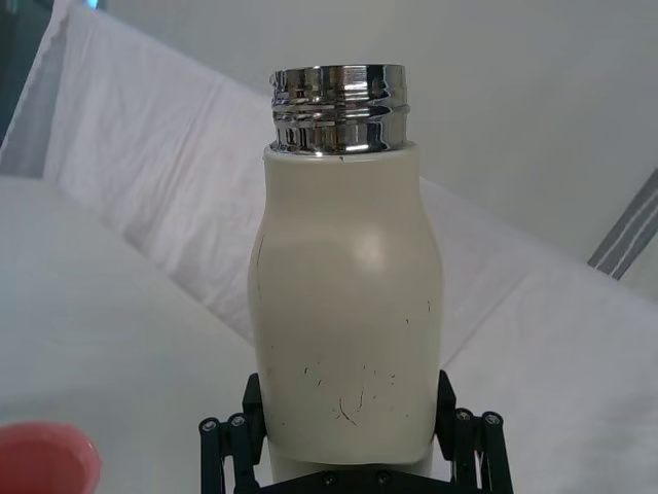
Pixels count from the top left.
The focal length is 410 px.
Looking through the camera, the point at (605, 385) is about 448 mm away.
Measured point to point, the point at (366, 435) and the thermos at (349, 308) are 48 mm apart.
Depth-wise, of the point at (303, 124) and the point at (200, 199), the nearer is the point at (303, 124).
From the viewpoint of this photo, the thermos at (349, 308) is 114 mm away.
